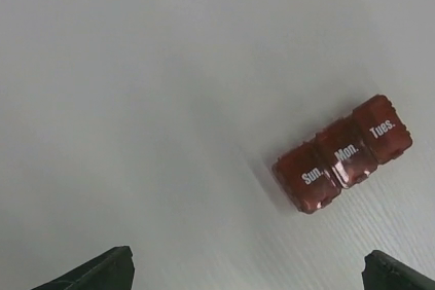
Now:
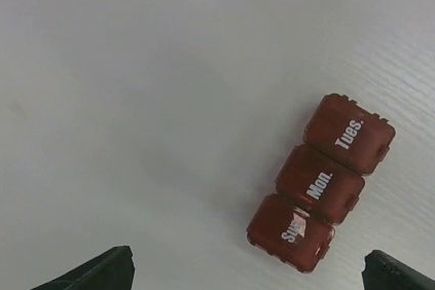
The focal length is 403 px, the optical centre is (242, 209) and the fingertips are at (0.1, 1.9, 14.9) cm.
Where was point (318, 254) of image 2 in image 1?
[321, 204]
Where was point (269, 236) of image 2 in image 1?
[291, 173]
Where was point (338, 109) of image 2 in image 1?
[381, 109]
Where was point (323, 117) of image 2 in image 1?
[369, 108]
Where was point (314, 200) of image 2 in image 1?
[337, 161]
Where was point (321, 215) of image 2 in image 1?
[338, 175]
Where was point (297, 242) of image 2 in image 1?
[311, 186]
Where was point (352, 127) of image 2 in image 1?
[386, 124]
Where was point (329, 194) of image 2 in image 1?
[349, 164]
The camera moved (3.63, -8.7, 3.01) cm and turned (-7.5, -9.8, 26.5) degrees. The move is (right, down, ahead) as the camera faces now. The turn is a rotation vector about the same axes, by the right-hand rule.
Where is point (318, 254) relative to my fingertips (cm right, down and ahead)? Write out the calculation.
In image 1: (321, 204)
Lens distortion: small
With the camera's turn undone = (321, 204) rotated by (7.5, 9.8, -26.5) degrees = (371, 97)
Parallax in y = 97 - 254 = -157 px
Pixels from centre = 97 - 209 = -112 px
Depth = (focal length * move down - pixels from centre * move ahead) / parallax = (403 * (-8.7) - (-112) * 3.01) / (-157) = (-3506.1 - (-337.12)) / (-157) = -3168.98 / (-157) = 20.2 cm
Right of the camera = (x - centre x) * depth / focal length = (318 - 242) * 20.2 / 403 = 3.8 cm
Down from the camera = (y - centre y) * depth / focal length = (254 - 209) * 20.2 / 403 = 2.3 cm
Offset = (right, down, depth) - fingertips = (3.8, 2.3, 20.2) - (0.1, 1.9, 14.9) = (3.7, 0.4, 5.3) cm
Is that point where the fingertips would close? no
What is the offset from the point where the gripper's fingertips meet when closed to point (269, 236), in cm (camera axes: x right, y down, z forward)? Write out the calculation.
In image 1: (291, 173)
Lens distortion: small
With the camera's turn undone = (291, 173) rotated by (7.5, 9.8, -26.5) degrees = (327, 83)
Parallax in y = 83 - 236 = -153 px
Pixels from centre = 83 - 209 = -126 px
Depth = (focal length * move down - pixels from centre * move ahead) / parallax = (403 * (-8.7) - (-126) * 3.01) / (-153) = (-3506.1 - (-379.26)) / (-153) = -3126.84 / (-153) = 20.4 cm
Right of the camera = (x - centre x) * depth / focal length = (269 - 242) * 20.4 / 403 = 1.4 cm
Down from the camera = (y - centre y) * depth / focal length = (236 - 209) * 20.4 / 403 = 1.4 cm
Offset = (right, down, depth) - fingertips = (1.4, 1.4, 20.4) - (0.1, 1.9, 14.9) = (1.3, -0.5, 5.5) cm
Is that point where the fingertips would close? no
